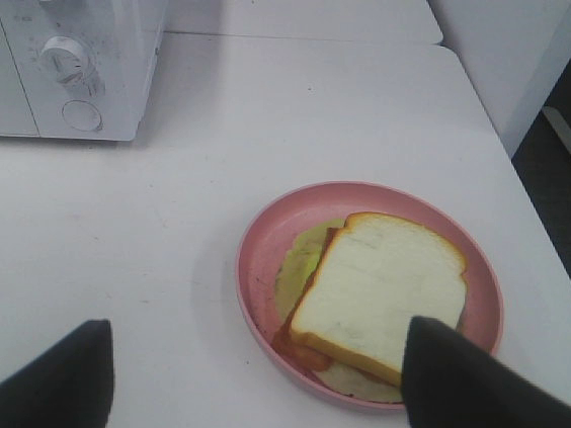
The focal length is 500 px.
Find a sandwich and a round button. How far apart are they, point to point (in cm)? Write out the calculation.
Sandwich: at (356, 275), depth ~ 37.4 cm
Round button: at (82, 115), depth ~ 48.5 cm
Difference across the image ~ 27.9 cm
Depth difference = 48.5 - 37.4 = 11.1 cm
Distance = sqrt(difference across the image**2 + depth difference**2) = sqrt(27.9**2 + 11.1**2) = 30.0 cm
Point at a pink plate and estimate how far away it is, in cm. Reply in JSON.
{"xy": [310, 206], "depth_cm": 46.1}
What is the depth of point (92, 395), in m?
0.104
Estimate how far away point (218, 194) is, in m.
0.489
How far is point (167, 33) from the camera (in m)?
0.681
